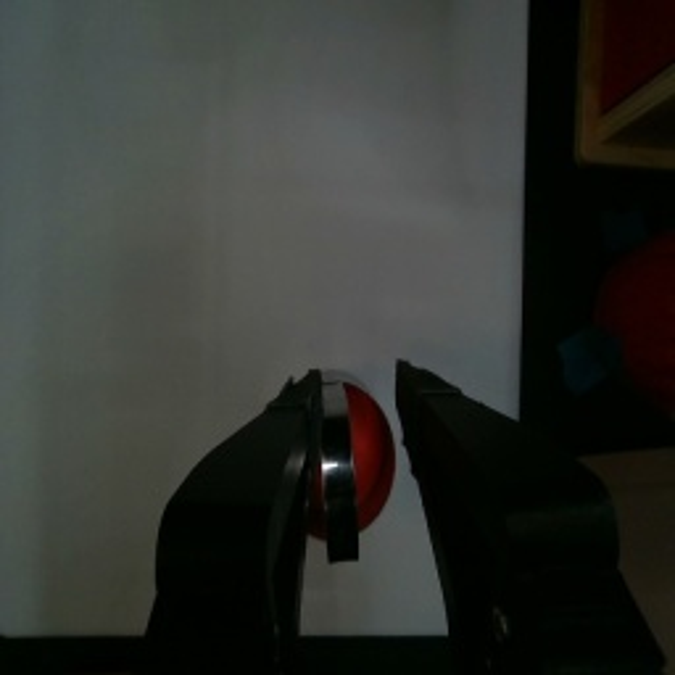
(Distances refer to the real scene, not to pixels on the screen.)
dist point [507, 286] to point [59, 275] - 232 mm
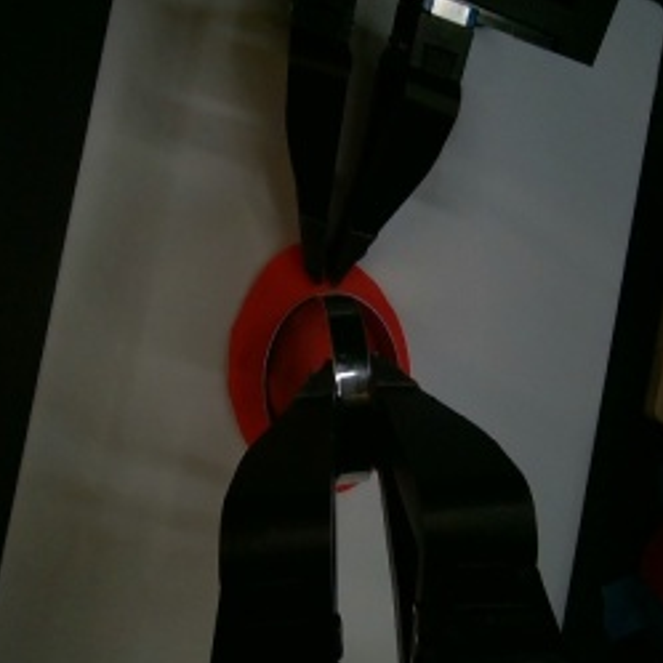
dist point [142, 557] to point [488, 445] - 164 mm
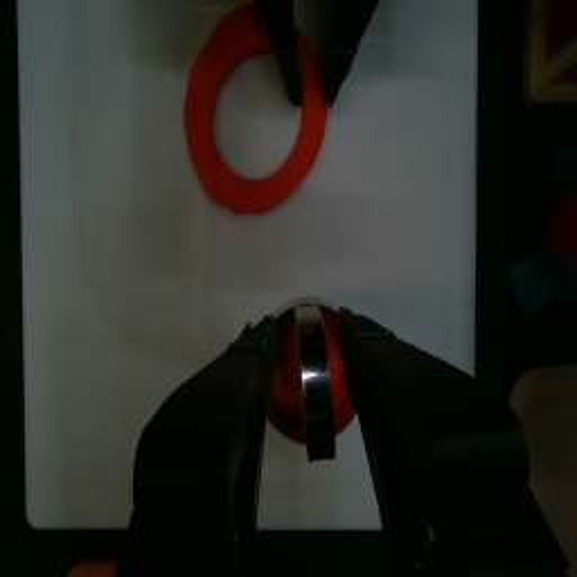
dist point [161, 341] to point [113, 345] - 28 mm
